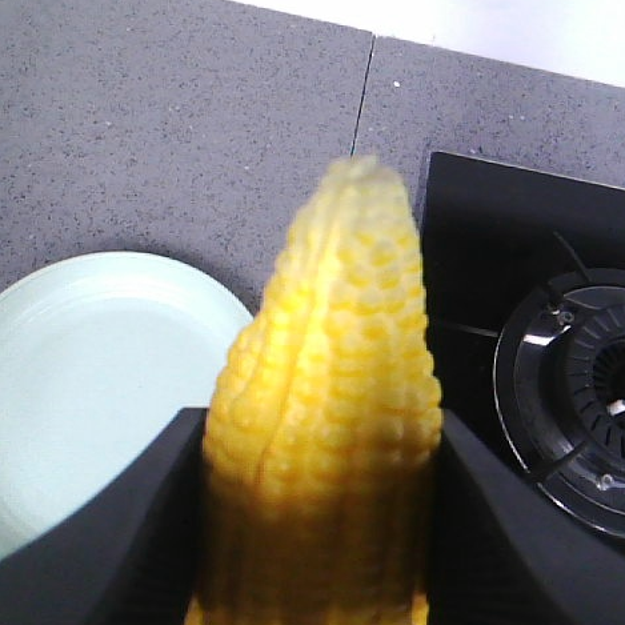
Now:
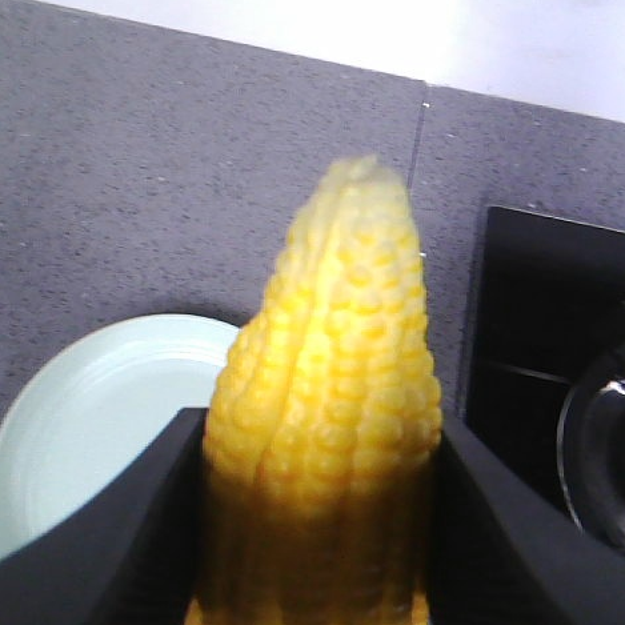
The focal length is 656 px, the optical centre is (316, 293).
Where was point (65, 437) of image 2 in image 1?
[14, 372]
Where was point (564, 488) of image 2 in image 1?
[499, 411]
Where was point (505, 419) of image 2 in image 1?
[445, 350]
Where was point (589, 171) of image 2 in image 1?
[527, 119]
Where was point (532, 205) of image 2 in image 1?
[473, 151]
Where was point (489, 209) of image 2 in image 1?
[432, 155]
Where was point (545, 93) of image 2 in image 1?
[486, 44]
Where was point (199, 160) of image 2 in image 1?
[146, 105]
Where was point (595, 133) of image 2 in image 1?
[533, 84]
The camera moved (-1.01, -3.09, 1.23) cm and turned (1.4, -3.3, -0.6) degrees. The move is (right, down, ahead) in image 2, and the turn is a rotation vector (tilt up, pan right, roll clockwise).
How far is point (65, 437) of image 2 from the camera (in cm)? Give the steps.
Match in image 1: (14, 372)
Lens distortion: small
Without the rotation = (14, 372) rotated by (-1.4, 3.3, 0.6) degrees = (57, 383)
Shift in y = 383 - 437 = -54 px
Pixels from centre = 383 - 293 = 90 px
Depth = (focal length · move down - pixels from centre · move ahead) / shift = (656 · (-3.09) - 90 · 1.23) / (-54) = (-2027.04 - 110.7) / (-54) = -2137.74 / (-54) = 39.6 cm
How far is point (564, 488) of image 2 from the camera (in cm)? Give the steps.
Match in image 1: (499, 411)
Lens distortion: small
Without the rotation = (499, 411) rotated by (-1.4, 3.3, 0.6) degrees = (540, 432)
Shift in y = 432 - 488 = -56 px
Pixels from centre = 432 - 293 = 139 px
Depth = (focal length · move down - pixels from centre · move ahead) / shift = (656 · (-3.09) - 139 · 1.23) / (-56) = (-2027.04 - 170.97) / (-56) = -2198.01 / (-56) = 39.3 cm
